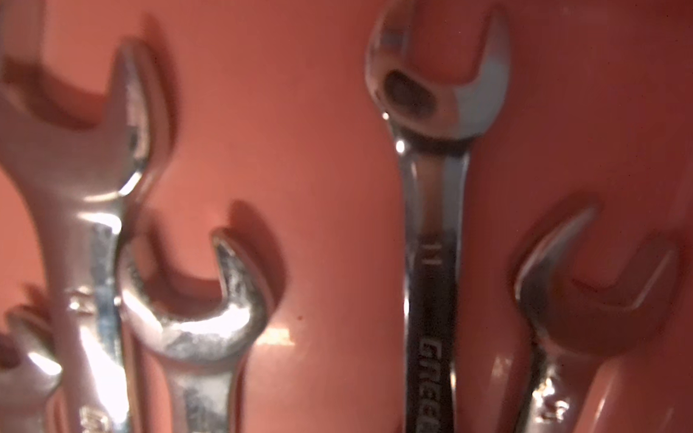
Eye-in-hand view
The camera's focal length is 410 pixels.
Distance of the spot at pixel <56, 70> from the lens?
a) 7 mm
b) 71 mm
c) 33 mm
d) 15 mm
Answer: b
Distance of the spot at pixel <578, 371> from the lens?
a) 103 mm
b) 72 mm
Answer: b
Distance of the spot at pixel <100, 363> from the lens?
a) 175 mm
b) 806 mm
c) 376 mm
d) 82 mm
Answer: d
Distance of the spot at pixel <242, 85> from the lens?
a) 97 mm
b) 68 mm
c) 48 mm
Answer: b
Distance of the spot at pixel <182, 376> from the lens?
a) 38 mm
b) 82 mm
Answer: b
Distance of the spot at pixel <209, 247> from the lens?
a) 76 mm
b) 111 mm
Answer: a
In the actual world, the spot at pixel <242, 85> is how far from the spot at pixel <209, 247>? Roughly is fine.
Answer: 26 mm.
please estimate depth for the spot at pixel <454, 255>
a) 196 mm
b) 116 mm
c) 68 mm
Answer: c
